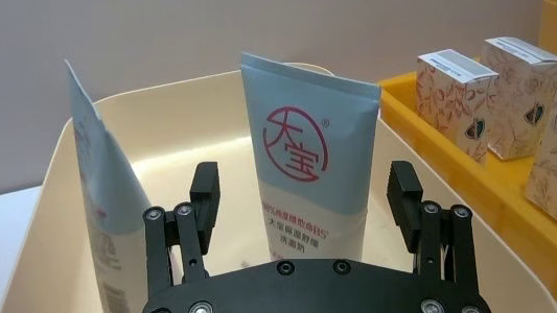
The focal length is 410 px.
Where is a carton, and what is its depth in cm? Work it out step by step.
Position in the image: (455, 86)
Opposite edges: (417, 98), (493, 110)
Size in the image = √((493 − 417)² + (110 − 98)²) = 77 px
Actual size ≈ 6.4 cm
Depth = focal length × actual size ÷ size in the image = 410 × 6.4 ÷ 77 = 34.1 cm
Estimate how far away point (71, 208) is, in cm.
31.0
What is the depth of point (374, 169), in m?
0.341
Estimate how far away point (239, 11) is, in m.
0.399
